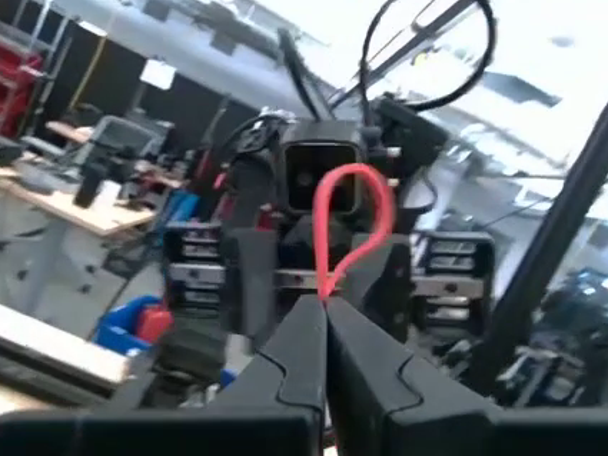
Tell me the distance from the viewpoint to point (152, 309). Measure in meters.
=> 2.115 meters
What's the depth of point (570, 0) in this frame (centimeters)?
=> 326.2 centimeters
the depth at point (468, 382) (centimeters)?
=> 60.0 centimeters
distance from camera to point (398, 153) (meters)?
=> 0.308 meters
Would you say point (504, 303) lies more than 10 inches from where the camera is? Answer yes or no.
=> Yes
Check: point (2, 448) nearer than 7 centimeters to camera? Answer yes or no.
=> Yes
